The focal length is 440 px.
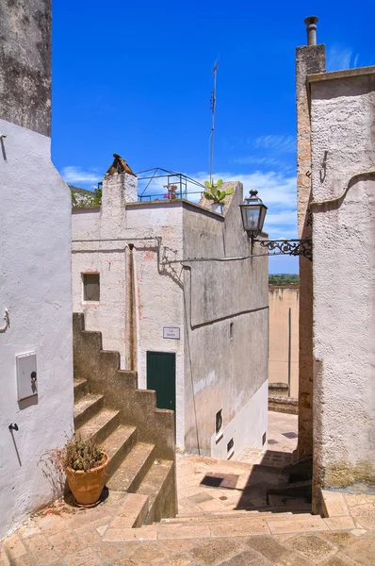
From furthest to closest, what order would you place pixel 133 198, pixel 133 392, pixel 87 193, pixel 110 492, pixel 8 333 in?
pixel 87 193 > pixel 133 198 > pixel 133 392 > pixel 110 492 > pixel 8 333

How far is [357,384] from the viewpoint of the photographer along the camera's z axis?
4.56 metres

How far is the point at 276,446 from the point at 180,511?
10.3 meters

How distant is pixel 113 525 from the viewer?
13.8 feet

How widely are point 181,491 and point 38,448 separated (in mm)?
4198

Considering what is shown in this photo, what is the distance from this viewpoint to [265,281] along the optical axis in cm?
1705

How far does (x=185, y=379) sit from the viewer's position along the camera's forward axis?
31.8ft

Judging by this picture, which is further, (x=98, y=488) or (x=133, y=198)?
(x=133, y=198)

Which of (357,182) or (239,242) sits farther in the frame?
(239,242)

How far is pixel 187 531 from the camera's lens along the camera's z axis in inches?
159

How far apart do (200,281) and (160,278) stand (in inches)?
45.0

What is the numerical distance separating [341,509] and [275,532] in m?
0.80

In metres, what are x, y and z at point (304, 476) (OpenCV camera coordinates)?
(2.13, 3.51, 7.90)

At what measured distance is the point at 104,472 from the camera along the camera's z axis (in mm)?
4605

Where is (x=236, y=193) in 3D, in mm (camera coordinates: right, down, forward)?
(1490, -2682, 13117)

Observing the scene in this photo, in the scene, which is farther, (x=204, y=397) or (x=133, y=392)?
(x=204, y=397)

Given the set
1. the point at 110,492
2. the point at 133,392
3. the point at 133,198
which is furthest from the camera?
the point at 133,198

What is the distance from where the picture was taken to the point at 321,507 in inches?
178

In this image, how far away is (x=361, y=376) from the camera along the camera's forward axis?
14.9ft

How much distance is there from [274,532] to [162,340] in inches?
243

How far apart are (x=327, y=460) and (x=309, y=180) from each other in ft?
18.3

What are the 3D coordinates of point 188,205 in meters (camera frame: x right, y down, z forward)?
(0.03, -1.76, 9.88)

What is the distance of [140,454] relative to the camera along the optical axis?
6332 mm
